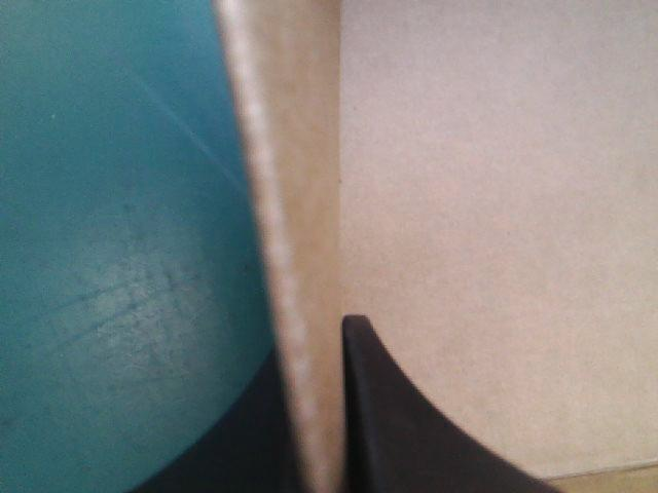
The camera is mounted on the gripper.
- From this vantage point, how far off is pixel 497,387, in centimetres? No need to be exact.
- ~20 centimetres
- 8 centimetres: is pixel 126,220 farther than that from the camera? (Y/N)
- Y
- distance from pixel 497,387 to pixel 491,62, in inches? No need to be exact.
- ~5 inches
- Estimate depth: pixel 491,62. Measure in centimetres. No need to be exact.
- ~18 centimetres
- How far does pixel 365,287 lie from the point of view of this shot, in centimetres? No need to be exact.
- ~19 centimetres
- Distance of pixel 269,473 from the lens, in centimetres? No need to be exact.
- ~6 centimetres
